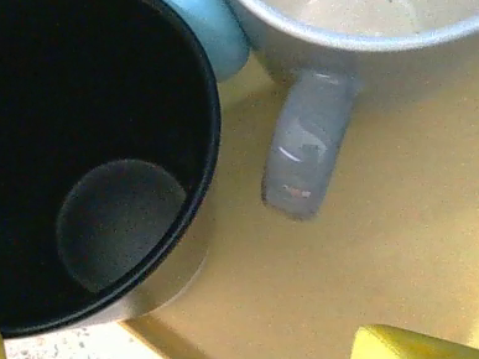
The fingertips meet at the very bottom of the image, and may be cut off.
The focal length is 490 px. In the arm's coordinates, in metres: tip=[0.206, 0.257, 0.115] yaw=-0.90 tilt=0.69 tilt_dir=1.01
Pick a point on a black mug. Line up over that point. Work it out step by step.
Black mug: pixel (20, 142)
Where the gripper would land: (243, 306)
Error right in the image ≈ -0.068 m
Error up in the image ≈ 0.058 m
Image right, in the arm's axes = (cos(yaw), sin(yaw)) = (cos(-0.90), sin(-0.90)) = (0.622, -0.783)
Image up, in the arm's axes = (-sin(yaw), cos(yaw)) = (0.783, 0.622)
Move = error right * image right + error up * image up = -0.068 * (0.622, -0.783) + 0.058 * (0.783, 0.622) = (0.003, 0.089) m
Target = tip + move = (0.206, 0.257) + (0.003, 0.089) = (0.209, 0.346) m
Distance to move = sqrt(0.003^2 + 0.089^2) = 0.089 m
Lined up before the move (within 0.02 m)? 0.089 >= 0.02, so no
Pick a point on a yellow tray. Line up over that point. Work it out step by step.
Yellow tray: pixel (415, 242)
Where the gripper would land: (243, 306)
Error right in the image ≈ 0.063 m
Error up in the image ≈ 0.023 m
Image right, in the arm's axes = (cos(yaw), sin(yaw)) = (cos(-0.90), sin(-0.90)) = (0.622, -0.783)
Image up, in the arm's axes = (-sin(yaw), cos(yaw)) = (0.783, 0.622)
Move = error right * image right + error up * image up = 0.063 * (0.622, -0.783) + 0.023 * (0.783, 0.622) = (0.057, -0.035) m
Target = tip + move = (0.206, 0.257) + (0.057, -0.035) = (0.263, 0.222) m
Distance to move = sqrt(0.057^2 + (-0.035)^2) = 0.067 m
Lined up before the move (within 0.02 m)? 0.067 >= 0.02, so no
